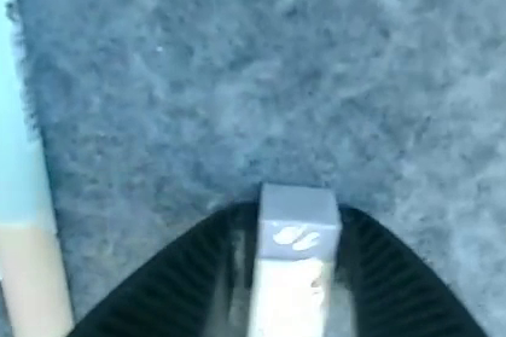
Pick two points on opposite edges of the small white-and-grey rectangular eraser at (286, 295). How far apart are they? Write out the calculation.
Physical size ≈ 1.6 cm
Endpoints: (251, 292), (328, 300)
Apparent size = sqrt((328 - 251)^2 + (300 - 292)^2) = 77 px
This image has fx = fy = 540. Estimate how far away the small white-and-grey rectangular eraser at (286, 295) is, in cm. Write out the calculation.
Distance = focal length * physical size / apparent size = 540 * 1.6 / 77 = 11.2 cm
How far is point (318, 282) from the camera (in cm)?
10.9
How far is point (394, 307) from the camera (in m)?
0.091
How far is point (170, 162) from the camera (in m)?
0.113
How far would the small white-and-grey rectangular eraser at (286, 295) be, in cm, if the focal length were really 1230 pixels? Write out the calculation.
Distance = focal length * physical size / apparent size = 1230 * 1.6 / 77 = 25.6 cm
